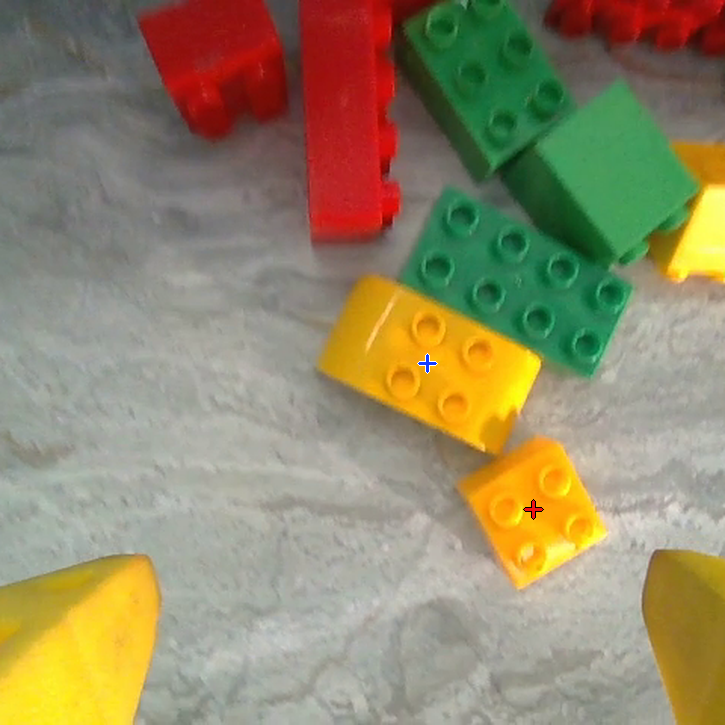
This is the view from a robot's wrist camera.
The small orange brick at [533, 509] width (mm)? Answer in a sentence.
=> The small orange brick at [533, 509] is approximately 32 mm in width.
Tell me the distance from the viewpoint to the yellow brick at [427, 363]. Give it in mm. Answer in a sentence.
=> The camera sees the yellow brick at [427, 363] at a depth of 166 mm.
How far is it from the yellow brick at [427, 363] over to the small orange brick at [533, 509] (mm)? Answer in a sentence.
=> A straight line from the yellow brick at [427, 363] to the small orange brick at [533, 509] would be 52 mm long.
